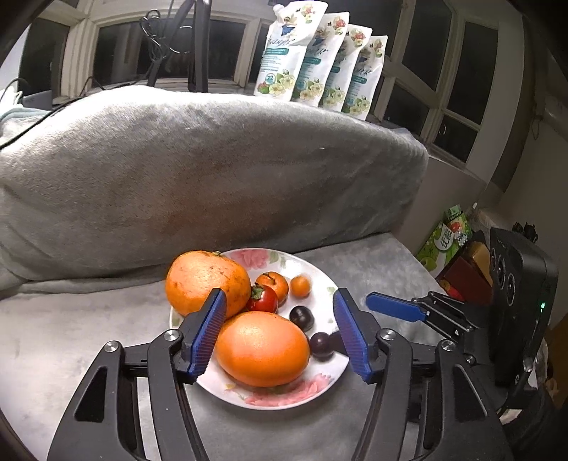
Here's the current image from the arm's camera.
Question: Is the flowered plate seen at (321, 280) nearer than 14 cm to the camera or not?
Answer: nope

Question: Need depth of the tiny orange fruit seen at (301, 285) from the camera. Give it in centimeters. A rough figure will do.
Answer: 23 cm

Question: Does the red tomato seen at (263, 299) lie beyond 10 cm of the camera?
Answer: yep

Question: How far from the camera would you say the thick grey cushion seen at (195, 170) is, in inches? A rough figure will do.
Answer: 7 in

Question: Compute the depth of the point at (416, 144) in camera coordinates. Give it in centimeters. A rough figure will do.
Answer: 31 cm

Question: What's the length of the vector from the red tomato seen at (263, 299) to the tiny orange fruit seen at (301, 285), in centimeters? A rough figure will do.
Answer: 6 cm

